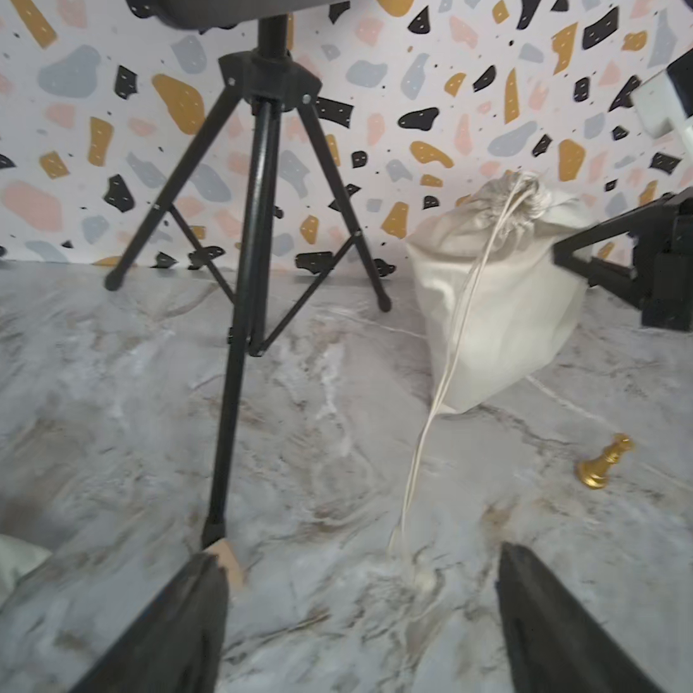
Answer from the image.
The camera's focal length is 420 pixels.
The hand-frame displacement from the fingertips to the tripod at x=255, y=229 is 70 mm to the left, 16 mm up and 215 mm forward.
Along the gripper's pointing direction, the drawstring at x=453, y=361 lies ahead of the fingertips by 279 mm.
With respect to the gripper tips, the lateral displacement of the drawstring at x=453, y=361 is 85 mm to the right.
